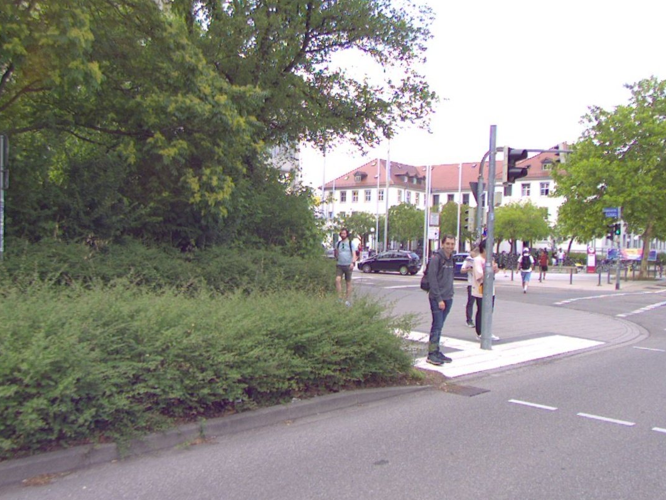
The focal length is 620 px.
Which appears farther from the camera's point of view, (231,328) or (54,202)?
(54,202)

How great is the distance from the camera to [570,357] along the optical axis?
9.90m

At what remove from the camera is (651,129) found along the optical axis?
3822cm

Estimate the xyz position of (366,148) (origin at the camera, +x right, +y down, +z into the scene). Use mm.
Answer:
(1438, -4461, 29165)

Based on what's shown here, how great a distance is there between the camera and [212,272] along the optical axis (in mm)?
13176

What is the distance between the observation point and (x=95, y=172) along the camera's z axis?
40.9ft

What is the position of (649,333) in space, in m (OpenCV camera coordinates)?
(6.32, 1.63, 13.76)

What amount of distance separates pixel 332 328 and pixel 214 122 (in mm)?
9232

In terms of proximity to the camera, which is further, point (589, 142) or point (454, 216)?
point (454, 216)

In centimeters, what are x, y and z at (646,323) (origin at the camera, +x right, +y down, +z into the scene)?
(721, 167, 1582)

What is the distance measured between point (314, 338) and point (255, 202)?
998cm

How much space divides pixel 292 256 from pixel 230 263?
2202 mm

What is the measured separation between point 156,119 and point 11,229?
398 centimetres

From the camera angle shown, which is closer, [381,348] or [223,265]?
[381,348]

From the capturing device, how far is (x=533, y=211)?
60825 mm

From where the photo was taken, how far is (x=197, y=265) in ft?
43.6

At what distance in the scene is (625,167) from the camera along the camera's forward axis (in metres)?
37.6

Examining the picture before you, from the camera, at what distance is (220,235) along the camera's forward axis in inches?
572

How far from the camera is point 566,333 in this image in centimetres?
1254

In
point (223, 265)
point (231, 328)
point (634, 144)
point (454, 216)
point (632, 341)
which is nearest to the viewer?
point (231, 328)

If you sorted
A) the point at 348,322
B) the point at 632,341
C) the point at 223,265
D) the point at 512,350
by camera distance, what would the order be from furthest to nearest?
the point at 223,265 > the point at 632,341 > the point at 512,350 > the point at 348,322

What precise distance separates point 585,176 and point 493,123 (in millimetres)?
29714

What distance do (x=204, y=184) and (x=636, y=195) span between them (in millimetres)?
29381
